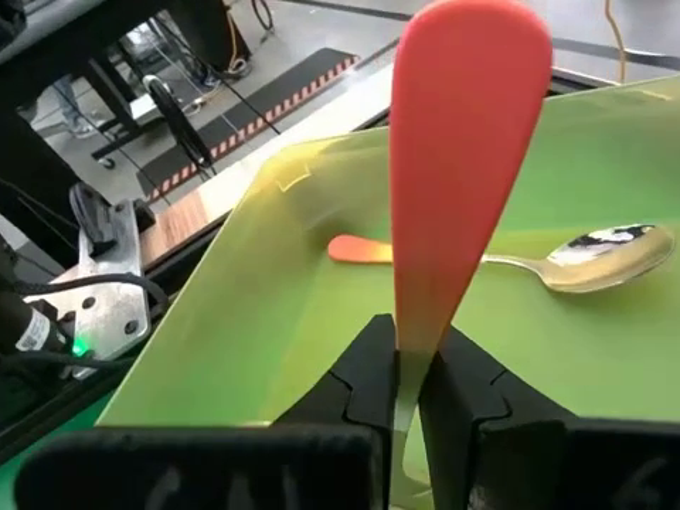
Question: Pixel (220, 238) and pixel (412, 398): distance, in m? A rough figure will do. Leave out the unit.
Answer: 0.14

Question: What is the depth value of pixel (383, 201), in m? A rough figure will do. Leave out the unit.
Answer: 0.26

Question: Give the range difference of pixel (6, 282) relative to pixel (412, 398). Report lengths in m. A rough figure will do. Leave out the unit.
Answer: 0.15

Question: What's the z-distance of pixel (75, 33) from the camera, in m? A rough figure will do. Leave out the unit.
Answer: 0.61

Question: Give me the range from the camera to pixel (132, 65). Report lengths in m. A rough figure will do. Leave out the unit.
Answer: 3.13

Question: depth from camera for pixel (240, 63)
Report lengths in m. A rough figure will do. Leave out the unit.
Answer: 3.34

Question: distance camera pixel (220, 238)
Report lengths in m. A rough figure will do. Leave out the unit.
Answer: 0.21

